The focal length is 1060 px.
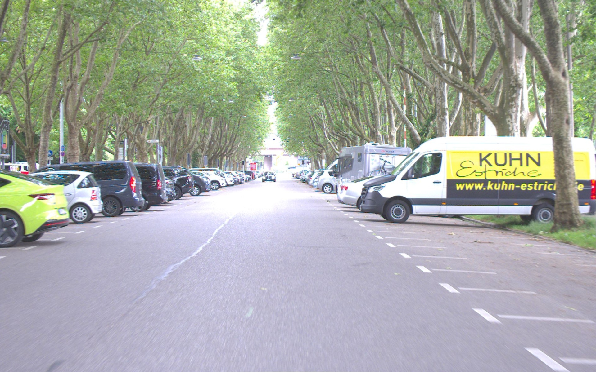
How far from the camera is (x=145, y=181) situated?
36.3m

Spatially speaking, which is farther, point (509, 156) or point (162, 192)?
point (162, 192)

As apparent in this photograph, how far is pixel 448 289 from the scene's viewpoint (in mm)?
13447

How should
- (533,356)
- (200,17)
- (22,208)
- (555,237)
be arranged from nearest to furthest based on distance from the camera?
(533,356), (22,208), (555,237), (200,17)

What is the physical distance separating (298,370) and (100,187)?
23947mm

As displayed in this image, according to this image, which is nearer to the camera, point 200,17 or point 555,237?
point 555,237

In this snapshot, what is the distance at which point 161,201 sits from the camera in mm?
41583

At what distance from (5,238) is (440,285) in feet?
35.1

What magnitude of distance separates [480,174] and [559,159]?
7.71 feet

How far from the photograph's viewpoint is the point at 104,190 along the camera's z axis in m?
31.4

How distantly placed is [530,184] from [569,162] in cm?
382

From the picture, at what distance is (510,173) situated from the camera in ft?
102

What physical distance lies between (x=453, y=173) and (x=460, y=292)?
59.7 feet

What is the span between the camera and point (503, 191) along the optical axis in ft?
102

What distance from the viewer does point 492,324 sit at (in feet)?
34.4

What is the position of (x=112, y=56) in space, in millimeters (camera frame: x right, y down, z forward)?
(-10849, -7367, 62770)

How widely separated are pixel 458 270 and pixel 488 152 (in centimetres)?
1552

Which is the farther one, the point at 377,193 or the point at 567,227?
the point at 377,193

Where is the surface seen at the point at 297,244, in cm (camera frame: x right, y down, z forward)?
(2, 118, 2040)

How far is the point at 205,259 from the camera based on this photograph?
17.2m

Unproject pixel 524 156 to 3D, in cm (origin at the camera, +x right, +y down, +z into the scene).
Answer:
(669, -75, 3108)

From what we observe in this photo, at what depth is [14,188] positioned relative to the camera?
21309 mm

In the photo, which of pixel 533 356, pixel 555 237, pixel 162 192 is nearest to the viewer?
pixel 533 356
